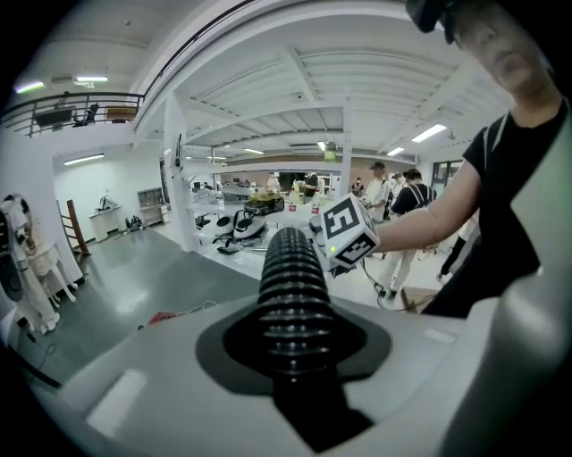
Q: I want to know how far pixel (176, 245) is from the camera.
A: 78.9 inches
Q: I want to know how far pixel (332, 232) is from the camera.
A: 7.2 inches
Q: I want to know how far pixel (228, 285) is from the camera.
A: 51.4 inches
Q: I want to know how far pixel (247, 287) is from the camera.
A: 50.9 inches
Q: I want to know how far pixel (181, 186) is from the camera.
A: 59.8 inches
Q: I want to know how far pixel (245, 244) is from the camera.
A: 54.5 inches
